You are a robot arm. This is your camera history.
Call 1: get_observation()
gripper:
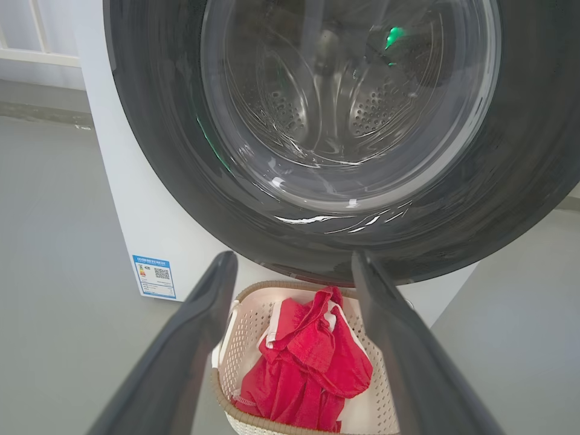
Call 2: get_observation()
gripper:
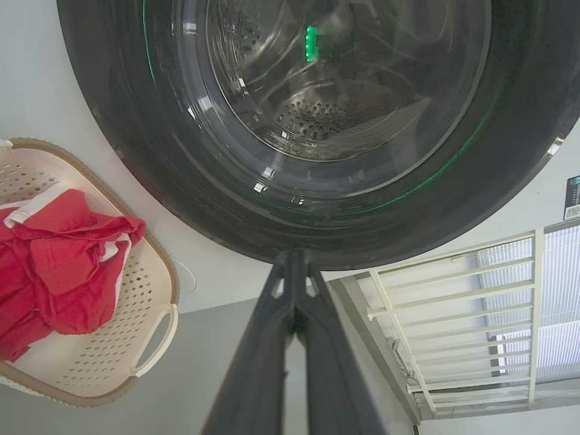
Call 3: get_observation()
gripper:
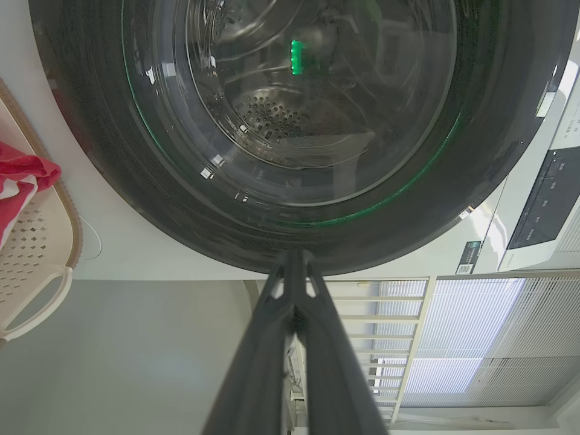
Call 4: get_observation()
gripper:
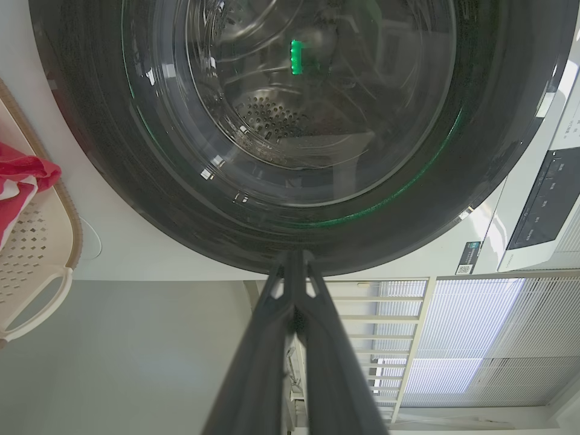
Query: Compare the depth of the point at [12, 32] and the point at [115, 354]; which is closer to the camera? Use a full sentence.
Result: Comparing how far the point at [12, 32] and the point at [115, 354] are from the camera, the nearer is the point at [12, 32].
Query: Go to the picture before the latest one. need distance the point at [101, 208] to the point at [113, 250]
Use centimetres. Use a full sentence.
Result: In the real scene, the point at [101, 208] and the point at [113, 250] are separated by 7.8 cm, point to point.
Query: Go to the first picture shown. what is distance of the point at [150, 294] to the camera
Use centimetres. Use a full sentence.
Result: The estimated depth of the point at [150, 294] from the camera is 57.2 cm.
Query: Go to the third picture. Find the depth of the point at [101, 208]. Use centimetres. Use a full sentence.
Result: In camera coordinates, the point at [101, 208] has a depth of 43.3 cm.
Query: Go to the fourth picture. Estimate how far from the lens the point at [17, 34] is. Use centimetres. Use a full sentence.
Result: From the lens, the point at [17, 34] is about 34.4 cm away.
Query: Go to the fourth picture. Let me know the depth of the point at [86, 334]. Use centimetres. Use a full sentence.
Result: The range from the camera to the point at [86, 334] is 59.4 cm.
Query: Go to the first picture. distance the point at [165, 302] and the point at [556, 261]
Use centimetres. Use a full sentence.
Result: Measured in 3D, the distance from the point at [165, 302] to the point at [556, 261] is 124.8 cm.
